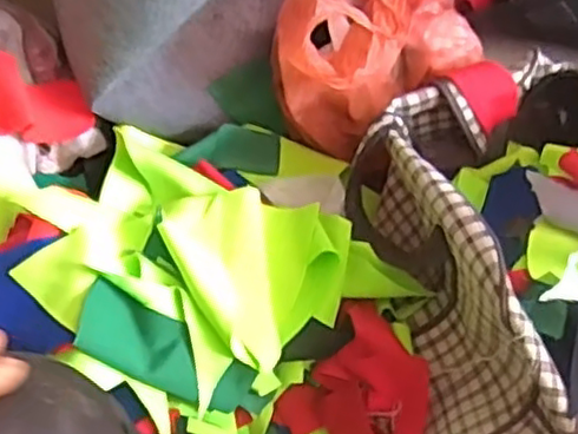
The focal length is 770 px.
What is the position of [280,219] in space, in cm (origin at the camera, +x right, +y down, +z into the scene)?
(-0.8, 0.4, 72.0)

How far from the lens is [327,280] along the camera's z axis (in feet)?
2.286

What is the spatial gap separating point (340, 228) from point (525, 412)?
22.7 centimetres

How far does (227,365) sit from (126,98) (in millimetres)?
290

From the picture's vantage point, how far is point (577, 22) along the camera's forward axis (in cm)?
77.6

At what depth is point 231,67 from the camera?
82.0cm

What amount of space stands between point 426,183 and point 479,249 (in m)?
0.086

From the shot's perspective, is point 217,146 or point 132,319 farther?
point 217,146

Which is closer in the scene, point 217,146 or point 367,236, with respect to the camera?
point 367,236

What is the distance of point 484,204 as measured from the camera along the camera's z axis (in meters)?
0.744

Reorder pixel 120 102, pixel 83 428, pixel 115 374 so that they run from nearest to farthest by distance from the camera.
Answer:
pixel 83 428, pixel 115 374, pixel 120 102

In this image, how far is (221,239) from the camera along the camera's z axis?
2.260 feet

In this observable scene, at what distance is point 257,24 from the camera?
2.687ft

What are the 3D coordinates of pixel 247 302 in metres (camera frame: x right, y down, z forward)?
(-0.036, 0.074, 0.666)

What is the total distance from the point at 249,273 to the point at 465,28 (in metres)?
0.340

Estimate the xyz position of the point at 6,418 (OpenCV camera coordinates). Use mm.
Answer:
(-117, 83, 318)

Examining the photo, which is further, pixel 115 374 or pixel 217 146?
pixel 217 146

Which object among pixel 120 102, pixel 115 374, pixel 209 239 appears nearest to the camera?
pixel 115 374

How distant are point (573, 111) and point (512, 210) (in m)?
0.153

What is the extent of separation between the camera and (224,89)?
2.684 ft

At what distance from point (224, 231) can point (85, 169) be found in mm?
171

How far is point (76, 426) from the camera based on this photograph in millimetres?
327

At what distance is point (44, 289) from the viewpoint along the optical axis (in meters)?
0.639
